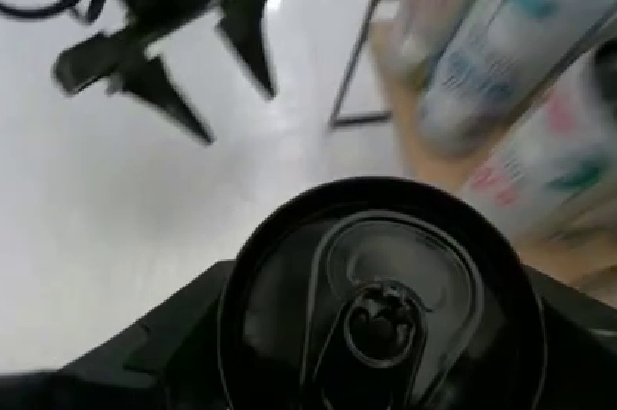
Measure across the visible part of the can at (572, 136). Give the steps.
True size ≈ 5.1 cm
Opposite edges: (544, 98), (614, 194)
Size in pixels = sqrt((614 - 544)^2 + (194 - 98)^2) = 119 px
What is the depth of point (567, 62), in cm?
24.3
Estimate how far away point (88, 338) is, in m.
0.398
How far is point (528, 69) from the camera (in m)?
0.247
